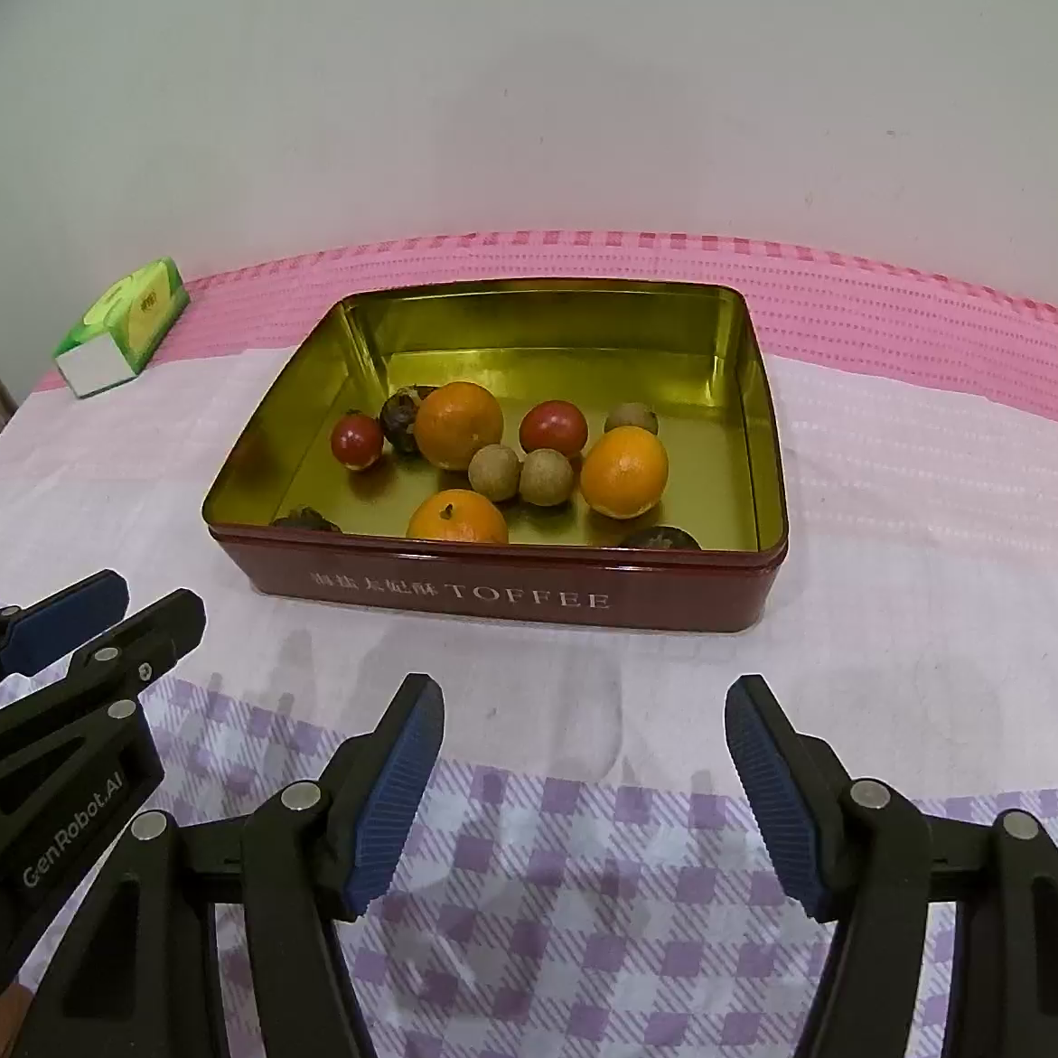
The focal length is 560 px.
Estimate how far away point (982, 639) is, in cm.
19.6
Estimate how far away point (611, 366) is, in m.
0.305
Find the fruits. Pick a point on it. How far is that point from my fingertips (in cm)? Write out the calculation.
Where the fingertips would meet: pixel (586, 693), depth ≈ 12.9 cm
Fruits: pixel (542, 462), depth ≈ 23.2 cm
Ahead = object depth - fingertip depth = 23.2 - 12.9 = 10.3 cm
Right of the fingertips ≈ -1.8 cm
Down from the fingertips ≈ -6.9 cm
Distance = √(ahead² + right² + down²) = √(10.3² + (-1.8)² + (-6.9)²) = 12.5 cm
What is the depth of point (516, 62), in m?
0.299
